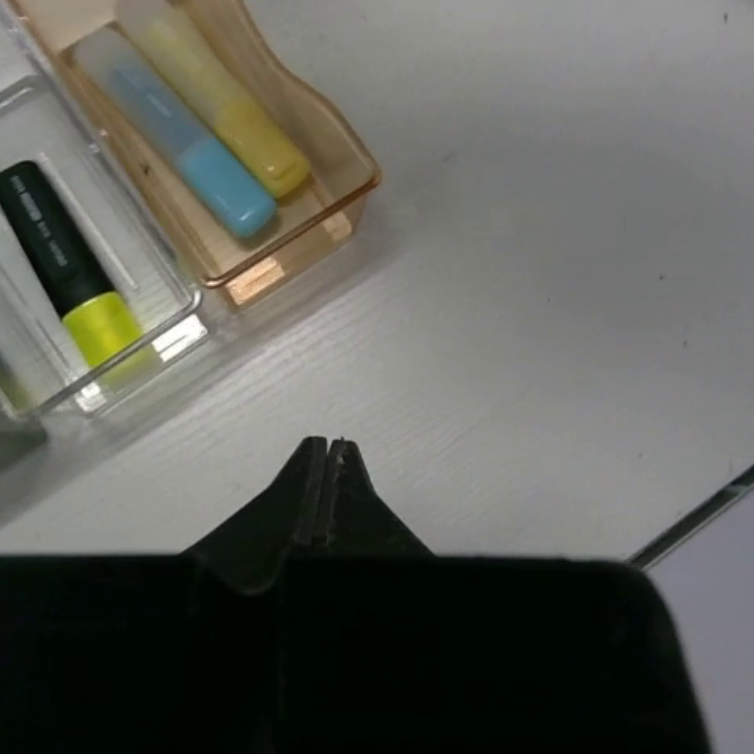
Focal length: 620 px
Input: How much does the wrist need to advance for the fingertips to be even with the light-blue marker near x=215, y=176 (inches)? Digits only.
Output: 6.4
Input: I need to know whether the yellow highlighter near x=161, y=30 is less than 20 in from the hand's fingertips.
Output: Yes.
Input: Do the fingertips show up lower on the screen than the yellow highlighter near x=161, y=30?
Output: Yes.
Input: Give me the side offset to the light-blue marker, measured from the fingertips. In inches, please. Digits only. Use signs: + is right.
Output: -2.2
